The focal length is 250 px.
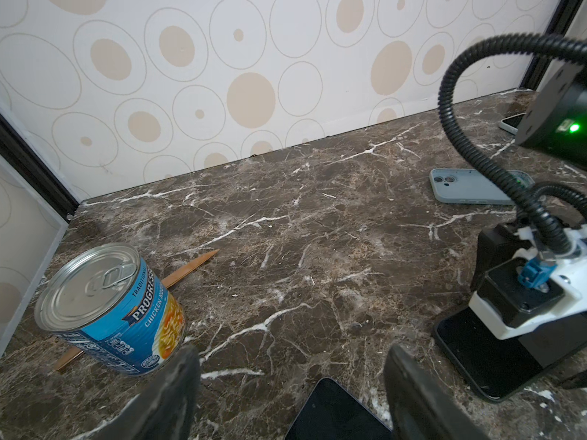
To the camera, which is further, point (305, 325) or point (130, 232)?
point (130, 232)

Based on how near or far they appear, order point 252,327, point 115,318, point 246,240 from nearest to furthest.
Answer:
point 115,318 < point 252,327 < point 246,240

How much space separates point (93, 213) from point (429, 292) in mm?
590

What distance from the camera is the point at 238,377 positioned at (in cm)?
25.7

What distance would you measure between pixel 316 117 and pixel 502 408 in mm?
552

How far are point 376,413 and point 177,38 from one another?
58.0cm

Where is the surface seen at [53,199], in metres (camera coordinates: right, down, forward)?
(-0.494, -0.040, 0.502)

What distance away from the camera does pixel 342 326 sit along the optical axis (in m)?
0.282

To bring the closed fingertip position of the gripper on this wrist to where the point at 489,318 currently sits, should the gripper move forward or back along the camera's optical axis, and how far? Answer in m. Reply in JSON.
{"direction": "forward", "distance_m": 0.084}

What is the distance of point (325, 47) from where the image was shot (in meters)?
0.510

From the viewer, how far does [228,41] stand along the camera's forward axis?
1.495 ft

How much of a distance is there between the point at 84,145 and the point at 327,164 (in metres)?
0.485

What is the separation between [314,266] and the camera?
0.341m

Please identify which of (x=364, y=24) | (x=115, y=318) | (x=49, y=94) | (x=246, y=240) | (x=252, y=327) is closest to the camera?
(x=115, y=318)

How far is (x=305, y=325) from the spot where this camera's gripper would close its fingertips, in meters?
0.204

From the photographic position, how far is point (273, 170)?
1.677 ft

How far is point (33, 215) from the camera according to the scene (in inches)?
18.33

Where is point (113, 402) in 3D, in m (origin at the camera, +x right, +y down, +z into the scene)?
(-0.186, 0.176, 0.254)

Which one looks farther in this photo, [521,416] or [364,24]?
[364,24]

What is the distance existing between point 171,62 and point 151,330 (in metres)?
0.433

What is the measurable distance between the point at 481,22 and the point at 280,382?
2.612ft

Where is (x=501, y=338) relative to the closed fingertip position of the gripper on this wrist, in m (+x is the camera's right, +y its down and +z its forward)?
(0.148, 0.027, 0.081)

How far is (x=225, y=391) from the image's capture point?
0.821 feet

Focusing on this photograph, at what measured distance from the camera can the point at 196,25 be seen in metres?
0.428

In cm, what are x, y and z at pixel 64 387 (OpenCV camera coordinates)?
(-25.1, 17.1, 26.8)

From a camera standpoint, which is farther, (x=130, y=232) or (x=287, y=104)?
(x=287, y=104)

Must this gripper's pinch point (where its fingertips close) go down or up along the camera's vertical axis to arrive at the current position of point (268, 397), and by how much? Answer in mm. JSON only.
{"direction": "down", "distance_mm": 112}
